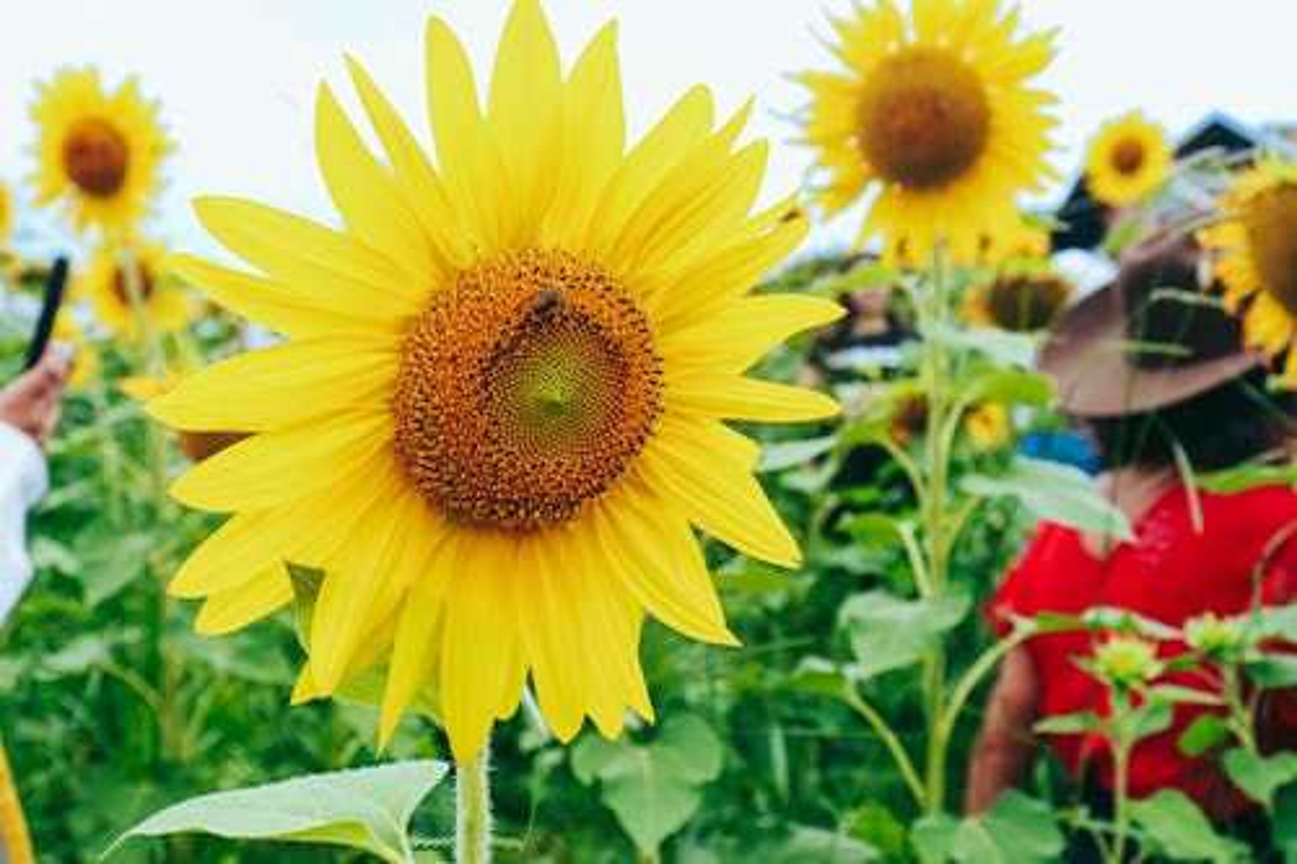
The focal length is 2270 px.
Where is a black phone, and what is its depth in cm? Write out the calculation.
Pixel: (47, 312)
Endpoints: (29, 367), (63, 258)
Size in pixels = √((63 − 29)² + (367 − 258)²) = 114 px
Real size ≈ 13.5 cm
Distance = focal length × real size ÷ size in pixels = 2270 × 13.5 ÷ 114 = 268.8 cm
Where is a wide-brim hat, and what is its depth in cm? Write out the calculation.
Pixel: (1145, 338)
Endpoints: (1054, 380), (1220, 302)
Size in pixels = √((1220 − 1054)² + (380 − 302)²) = 183 px
Real size ≈ 27.0 cm
Distance = focal length × real size ÷ size in pixels = 2270 × 27.0 ÷ 183 = 334.9 cm
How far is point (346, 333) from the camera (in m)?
1.618
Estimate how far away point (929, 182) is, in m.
3.032
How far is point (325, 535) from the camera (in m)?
1.629
